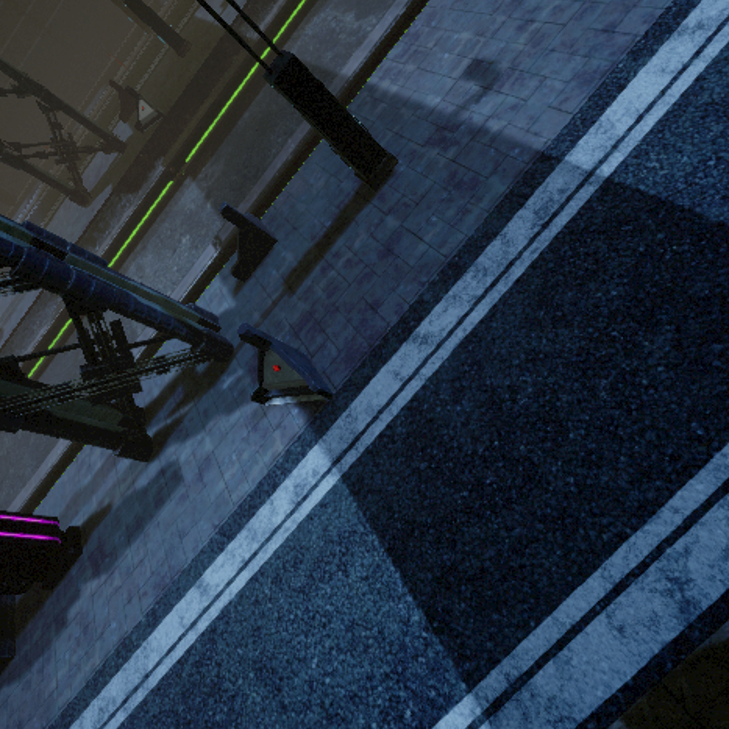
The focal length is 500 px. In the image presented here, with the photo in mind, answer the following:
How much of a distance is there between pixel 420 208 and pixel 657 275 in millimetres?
3651

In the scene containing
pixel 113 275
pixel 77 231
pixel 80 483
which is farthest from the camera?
pixel 77 231

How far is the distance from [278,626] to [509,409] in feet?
13.4

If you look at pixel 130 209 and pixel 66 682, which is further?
pixel 130 209

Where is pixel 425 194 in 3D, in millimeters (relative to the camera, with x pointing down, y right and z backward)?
(-2698, 956, -7723)

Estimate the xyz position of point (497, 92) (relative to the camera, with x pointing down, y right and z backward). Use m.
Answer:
(-4.23, 2.05, -7.51)

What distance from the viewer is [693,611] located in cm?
419

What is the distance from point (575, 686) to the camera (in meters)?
4.50

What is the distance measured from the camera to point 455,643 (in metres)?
5.23

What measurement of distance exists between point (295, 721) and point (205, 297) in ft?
25.8

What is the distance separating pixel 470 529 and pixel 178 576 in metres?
5.17

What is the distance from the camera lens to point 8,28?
2423cm

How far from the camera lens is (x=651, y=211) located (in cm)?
543

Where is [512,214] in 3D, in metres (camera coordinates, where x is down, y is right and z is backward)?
(-2.02, 1.98, -6.56)

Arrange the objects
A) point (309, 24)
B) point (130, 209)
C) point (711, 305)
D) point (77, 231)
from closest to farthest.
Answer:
point (711, 305)
point (309, 24)
point (130, 209)
point (77, 231)

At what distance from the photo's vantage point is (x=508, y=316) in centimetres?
610

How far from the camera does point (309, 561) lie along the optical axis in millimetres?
6698

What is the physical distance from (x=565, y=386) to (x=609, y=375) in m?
0.44

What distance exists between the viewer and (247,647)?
22.5 feet

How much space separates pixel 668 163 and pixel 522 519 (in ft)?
13.9

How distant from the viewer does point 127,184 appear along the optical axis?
1788cm

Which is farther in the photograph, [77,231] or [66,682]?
[77,231]

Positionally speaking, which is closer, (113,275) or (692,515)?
(692,515)
